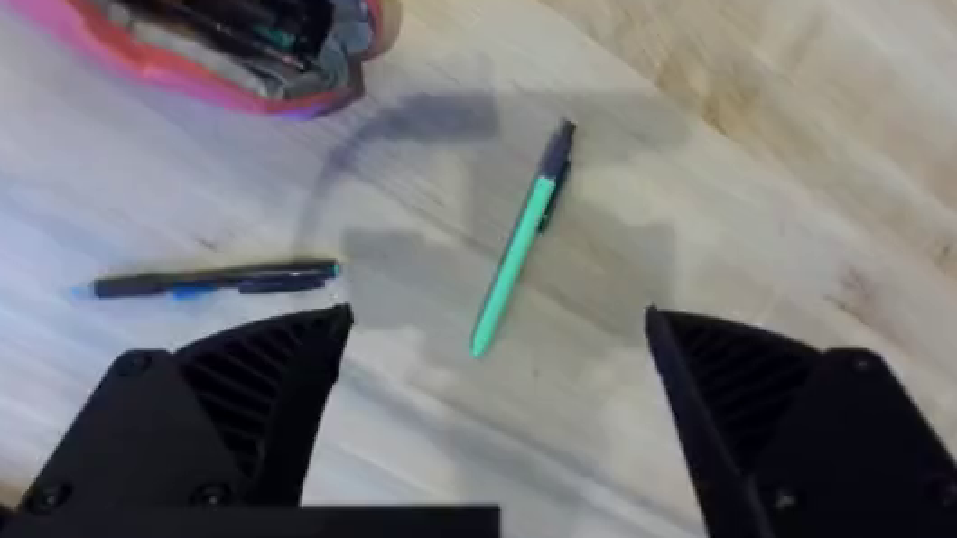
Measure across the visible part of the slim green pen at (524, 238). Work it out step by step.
Actual span ≈ 14.6 cm
Opposite edges: (476, 357), (572, 123)
Span in the image = √((572 − 476)² + (357 − 123)²) = 253 px
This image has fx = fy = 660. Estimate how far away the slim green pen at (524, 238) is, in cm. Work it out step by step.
Distance from the camera = focal length × actual span ÷ span in the image = 660 × 14.6 ÷ 253 = 38.1 cm
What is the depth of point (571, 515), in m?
0.433
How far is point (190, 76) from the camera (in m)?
0.272
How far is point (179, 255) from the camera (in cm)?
36.6
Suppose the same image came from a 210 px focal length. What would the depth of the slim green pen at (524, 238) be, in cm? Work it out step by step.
Distance from the camera = focal length × actual span ÷ span in the image = 210 × 14.6 ÷ 253 = 12.1 cm
